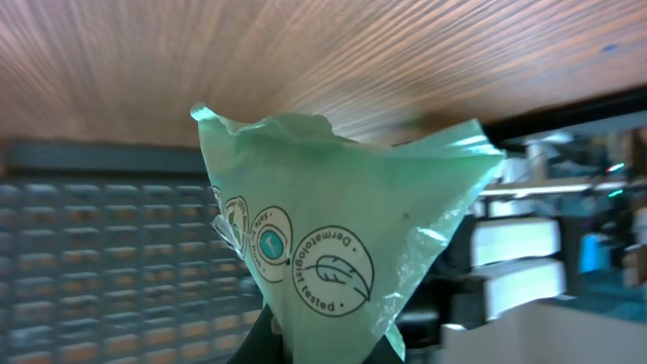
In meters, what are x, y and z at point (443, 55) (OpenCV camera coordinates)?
(0.066, -0.067, 0.175)

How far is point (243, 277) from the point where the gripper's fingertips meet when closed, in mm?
331

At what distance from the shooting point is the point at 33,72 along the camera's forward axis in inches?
6.88

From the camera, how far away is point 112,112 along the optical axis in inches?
9.72

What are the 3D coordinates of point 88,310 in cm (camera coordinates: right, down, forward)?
(-23.2, 13.0, 32.5)

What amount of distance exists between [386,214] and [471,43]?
0.141 m

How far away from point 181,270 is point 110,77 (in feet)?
0.817

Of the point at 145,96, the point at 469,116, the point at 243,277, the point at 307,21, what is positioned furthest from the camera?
the point at 243,277

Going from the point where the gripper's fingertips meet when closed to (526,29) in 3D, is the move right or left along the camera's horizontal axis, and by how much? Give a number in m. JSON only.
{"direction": "right", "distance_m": 0.097}

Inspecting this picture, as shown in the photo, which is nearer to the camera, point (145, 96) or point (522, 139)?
point (145, 96)

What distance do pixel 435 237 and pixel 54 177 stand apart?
402 mm

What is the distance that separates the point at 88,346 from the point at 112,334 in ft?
0.070

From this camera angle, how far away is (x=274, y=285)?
7.0cm

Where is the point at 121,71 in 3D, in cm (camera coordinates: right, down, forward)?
(-10.9, -6.0, 17.8)

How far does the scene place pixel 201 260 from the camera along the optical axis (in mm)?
384

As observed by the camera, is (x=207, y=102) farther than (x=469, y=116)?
No

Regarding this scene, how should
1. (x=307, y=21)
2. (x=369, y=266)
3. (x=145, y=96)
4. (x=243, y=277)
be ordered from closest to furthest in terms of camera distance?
(x=369, y=266) → (x=307, y=21) → (x=145, y=96) → (x=243, y=277)

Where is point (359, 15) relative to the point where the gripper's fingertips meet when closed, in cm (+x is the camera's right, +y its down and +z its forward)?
(1.6, -10.3, 4.1)

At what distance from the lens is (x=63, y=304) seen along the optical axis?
31.6 centimetres

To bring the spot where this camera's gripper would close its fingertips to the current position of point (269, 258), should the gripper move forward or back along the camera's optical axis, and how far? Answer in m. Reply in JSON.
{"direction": "back", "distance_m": 0.023}

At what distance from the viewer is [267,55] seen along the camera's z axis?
0.167 meters

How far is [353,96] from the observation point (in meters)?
0.235

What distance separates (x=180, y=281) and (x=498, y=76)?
364 millimetres

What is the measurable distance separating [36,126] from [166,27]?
8.75 inches

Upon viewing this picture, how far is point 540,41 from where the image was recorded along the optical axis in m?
0.164

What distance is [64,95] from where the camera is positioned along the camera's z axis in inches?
8.22
